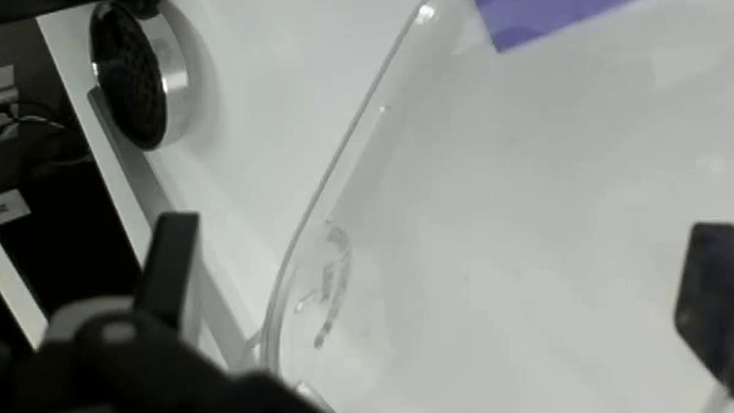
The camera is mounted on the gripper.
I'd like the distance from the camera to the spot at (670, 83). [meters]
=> 0.289 m
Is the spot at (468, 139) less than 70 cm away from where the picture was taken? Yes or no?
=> Yes
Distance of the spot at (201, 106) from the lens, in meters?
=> 0.523 m
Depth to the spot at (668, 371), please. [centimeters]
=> 33.5 cm
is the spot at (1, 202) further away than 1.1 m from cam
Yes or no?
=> Yes
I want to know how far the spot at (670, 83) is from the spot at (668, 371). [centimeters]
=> 10.8 cm
